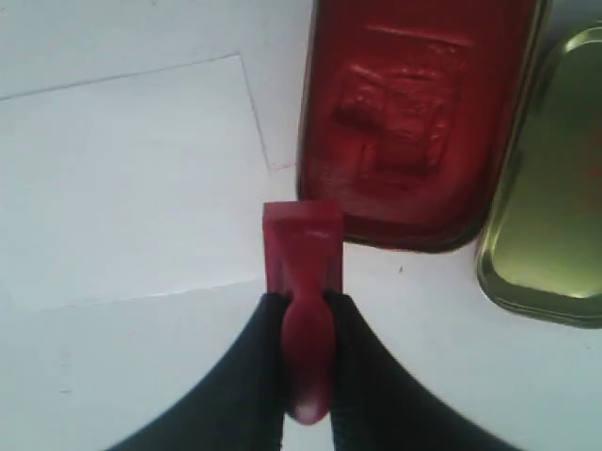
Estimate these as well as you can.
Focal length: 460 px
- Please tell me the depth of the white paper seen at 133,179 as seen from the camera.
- ~217 millimeters
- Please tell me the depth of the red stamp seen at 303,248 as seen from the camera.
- ~109 millimeters
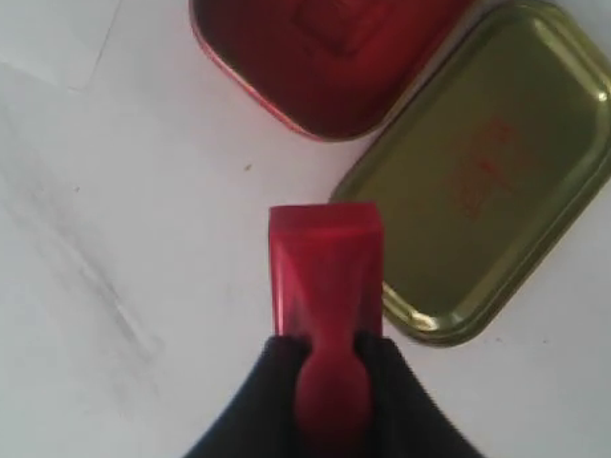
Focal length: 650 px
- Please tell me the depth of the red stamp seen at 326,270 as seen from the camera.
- ~110 millimeters
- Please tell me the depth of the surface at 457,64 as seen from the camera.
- ~255 millimeters
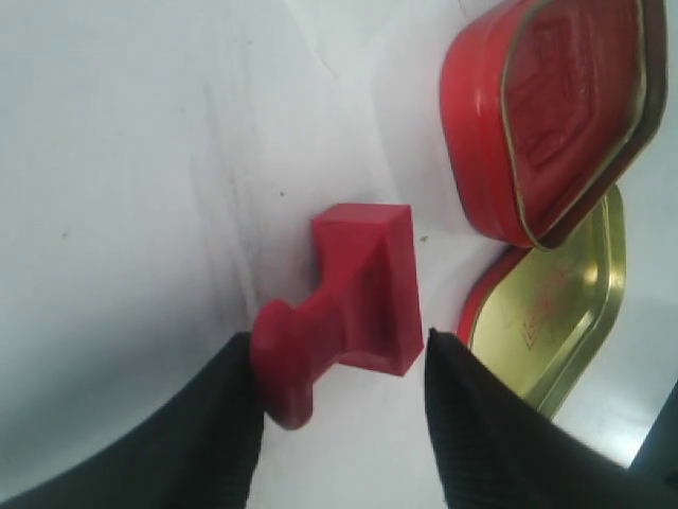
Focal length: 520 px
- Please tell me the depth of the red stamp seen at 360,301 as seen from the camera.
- ~119 millimeters
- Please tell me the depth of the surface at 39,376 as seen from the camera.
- ~98 millimeters
